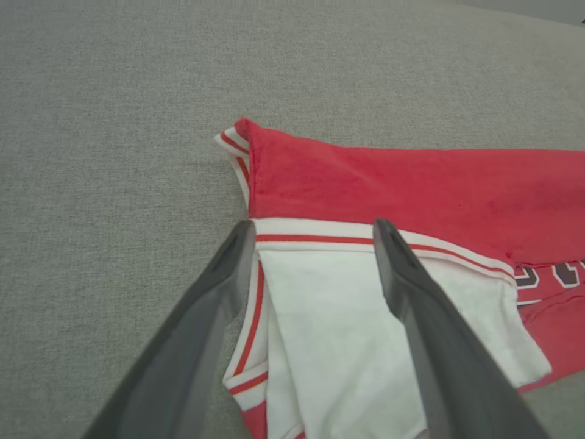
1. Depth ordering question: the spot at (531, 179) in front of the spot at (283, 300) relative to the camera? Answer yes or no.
No
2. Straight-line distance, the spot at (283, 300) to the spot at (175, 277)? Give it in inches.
It's about 2.4 inches.
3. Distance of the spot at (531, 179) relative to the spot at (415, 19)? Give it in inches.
Roughly 8.7 inches.
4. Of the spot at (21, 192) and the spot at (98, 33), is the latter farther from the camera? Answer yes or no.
Yes
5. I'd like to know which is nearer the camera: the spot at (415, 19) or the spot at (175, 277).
The spot at (175, 277), I think.
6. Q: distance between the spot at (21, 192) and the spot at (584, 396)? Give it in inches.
I'd say 14.9 inches.
